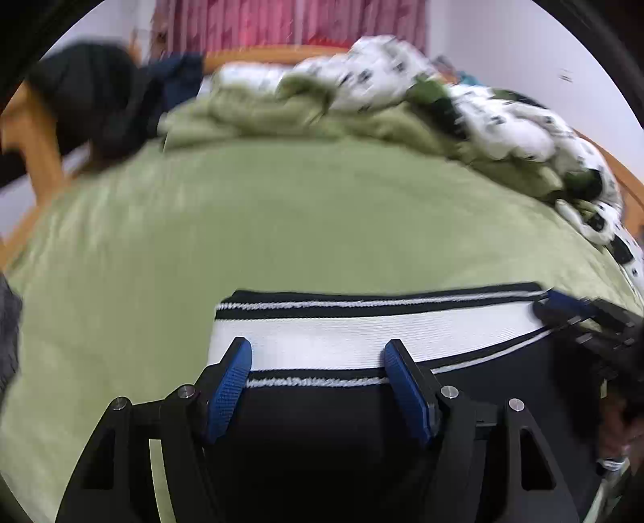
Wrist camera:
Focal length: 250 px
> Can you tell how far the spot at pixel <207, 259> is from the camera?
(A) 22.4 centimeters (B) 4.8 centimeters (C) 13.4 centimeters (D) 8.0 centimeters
A
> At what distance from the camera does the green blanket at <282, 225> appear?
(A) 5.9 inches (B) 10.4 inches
B
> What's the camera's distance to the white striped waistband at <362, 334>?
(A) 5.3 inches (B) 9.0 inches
A
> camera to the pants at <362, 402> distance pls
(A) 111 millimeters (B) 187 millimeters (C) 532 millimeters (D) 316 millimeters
A
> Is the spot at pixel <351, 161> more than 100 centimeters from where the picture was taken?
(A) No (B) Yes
A
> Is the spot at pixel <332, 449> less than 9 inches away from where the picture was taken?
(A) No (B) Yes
B
